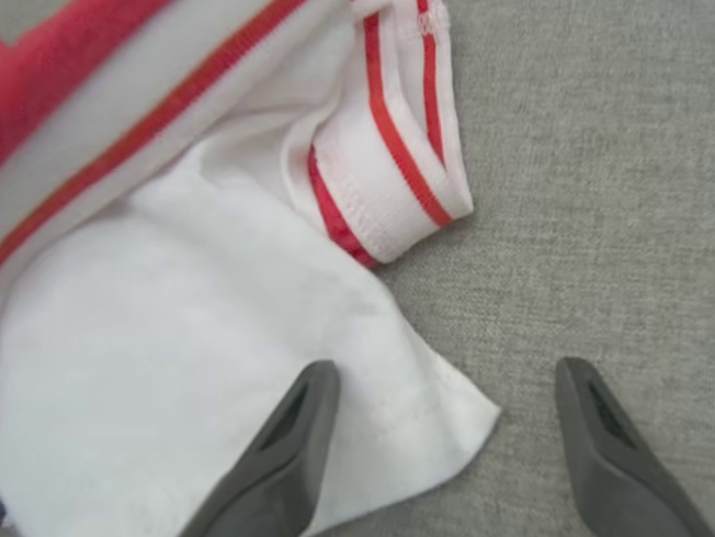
farther of the surface at x=211, y=271 and the surface at x=460, y=496 = surface at x=211, y=271
the surface at x=236, y=244 observed depth (centimetres) = 11.3
distance from camera to the surface at x=389, y=379 (centimetres) = 10.0
